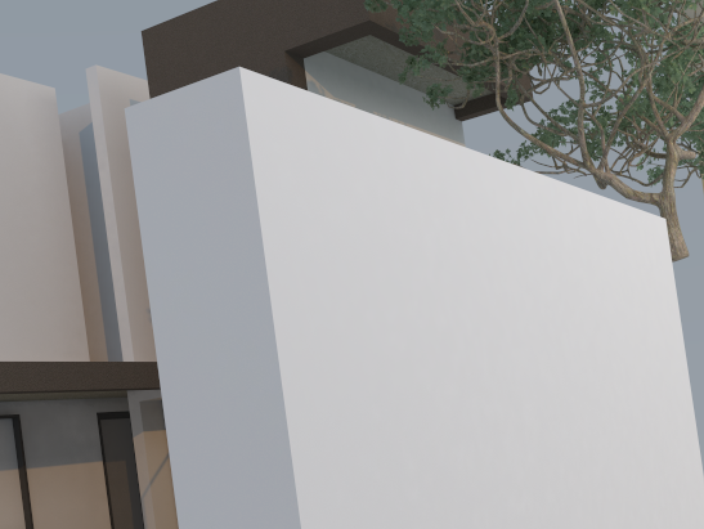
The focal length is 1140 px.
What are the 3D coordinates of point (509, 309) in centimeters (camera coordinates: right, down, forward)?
(68, 19, 493)

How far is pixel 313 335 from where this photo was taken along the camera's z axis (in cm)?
366

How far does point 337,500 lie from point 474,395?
1.09 m

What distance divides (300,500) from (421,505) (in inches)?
28.2

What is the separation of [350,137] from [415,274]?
1.87 ft

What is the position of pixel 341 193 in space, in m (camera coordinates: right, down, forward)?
(-0.03, -0.24, 3.98)

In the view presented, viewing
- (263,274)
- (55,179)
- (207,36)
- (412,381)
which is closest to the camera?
(263,274)

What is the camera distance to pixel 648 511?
5911 millimetres

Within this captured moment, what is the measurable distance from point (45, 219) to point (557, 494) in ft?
30.8

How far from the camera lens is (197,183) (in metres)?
3.71

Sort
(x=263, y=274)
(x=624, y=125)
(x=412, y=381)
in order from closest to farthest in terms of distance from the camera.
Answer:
1. (x=263, y=274)
2. (x=412, y=381)
3. (x=624, y=125)

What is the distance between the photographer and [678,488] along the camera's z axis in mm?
6408

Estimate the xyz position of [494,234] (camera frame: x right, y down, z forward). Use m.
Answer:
(0.62, -0.13, 4.96)

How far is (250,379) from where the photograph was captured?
354 cm

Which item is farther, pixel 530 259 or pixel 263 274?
pixel 530 259

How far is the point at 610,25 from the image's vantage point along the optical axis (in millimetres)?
8595

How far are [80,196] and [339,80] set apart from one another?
4.05 metres

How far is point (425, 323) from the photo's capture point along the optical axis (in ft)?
14.1

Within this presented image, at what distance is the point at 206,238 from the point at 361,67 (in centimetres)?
913

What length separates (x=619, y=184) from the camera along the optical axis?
30.0 feet

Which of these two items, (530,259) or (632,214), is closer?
(530,259)

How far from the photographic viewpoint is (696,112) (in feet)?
30.9

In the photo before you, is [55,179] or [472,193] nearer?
[472,193]
